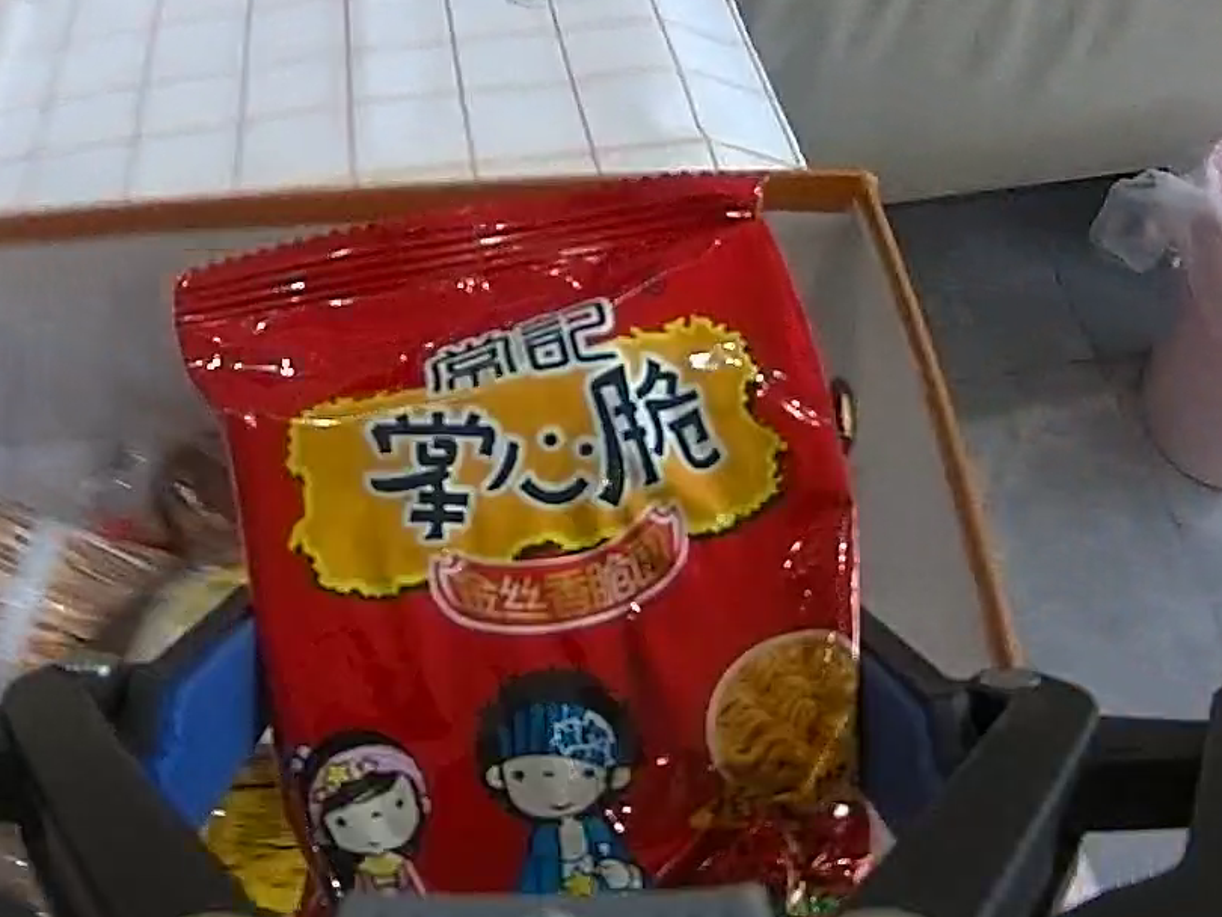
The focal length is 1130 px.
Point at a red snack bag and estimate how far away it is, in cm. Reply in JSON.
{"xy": [549, 513], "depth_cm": 12.7}
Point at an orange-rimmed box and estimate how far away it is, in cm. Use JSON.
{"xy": [12, 343], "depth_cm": 31.8}
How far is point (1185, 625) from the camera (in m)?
0.74
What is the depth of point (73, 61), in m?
0.51
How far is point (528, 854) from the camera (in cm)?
11.5
